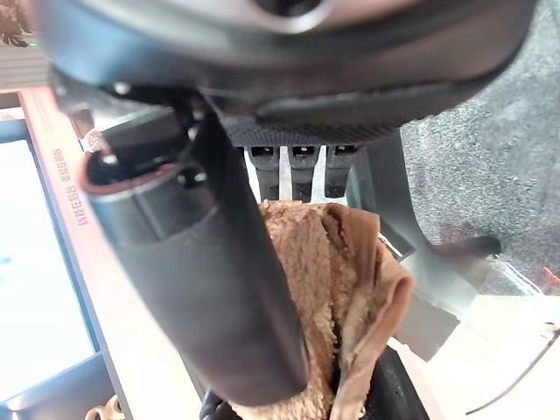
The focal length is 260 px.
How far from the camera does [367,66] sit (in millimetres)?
45

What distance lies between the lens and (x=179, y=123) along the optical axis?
0.168 feet

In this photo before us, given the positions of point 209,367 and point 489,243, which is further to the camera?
point 489,243

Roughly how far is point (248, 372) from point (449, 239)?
2.166 feet

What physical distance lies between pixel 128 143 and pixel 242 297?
4.3cm

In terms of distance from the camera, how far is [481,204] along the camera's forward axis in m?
0.532

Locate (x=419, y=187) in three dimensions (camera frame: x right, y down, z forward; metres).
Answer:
(0.336, -0.070, 0.623)

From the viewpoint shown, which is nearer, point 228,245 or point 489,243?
point 228,245

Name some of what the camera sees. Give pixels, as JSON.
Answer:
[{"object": "cloth", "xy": [341, 290]}]

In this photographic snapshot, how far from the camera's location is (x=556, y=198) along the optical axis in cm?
43.8

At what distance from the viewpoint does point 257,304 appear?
0.070 meters

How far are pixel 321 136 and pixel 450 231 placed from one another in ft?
2.140

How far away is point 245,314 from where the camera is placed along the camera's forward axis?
70mm

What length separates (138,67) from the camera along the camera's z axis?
0.046 meters

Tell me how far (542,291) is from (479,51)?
2.185 ft

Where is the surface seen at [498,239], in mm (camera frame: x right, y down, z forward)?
(441, 44, 525)

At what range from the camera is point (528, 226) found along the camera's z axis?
0.479 meters
